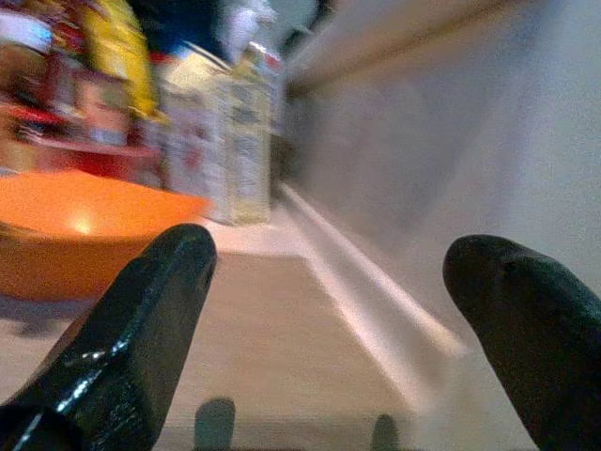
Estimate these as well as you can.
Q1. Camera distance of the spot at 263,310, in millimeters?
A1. Its depth is about 276 millimeters.

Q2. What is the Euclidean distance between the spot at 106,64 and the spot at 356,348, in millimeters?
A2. Approximately 519 millimeters.

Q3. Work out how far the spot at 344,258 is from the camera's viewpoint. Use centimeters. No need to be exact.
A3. 35 centimeters from the camera.

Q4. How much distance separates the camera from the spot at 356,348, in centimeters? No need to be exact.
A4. Estimated at 24 centimeters.

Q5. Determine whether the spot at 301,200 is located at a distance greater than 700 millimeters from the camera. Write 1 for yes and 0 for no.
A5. 0

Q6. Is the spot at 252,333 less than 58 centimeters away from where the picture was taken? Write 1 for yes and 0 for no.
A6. 1

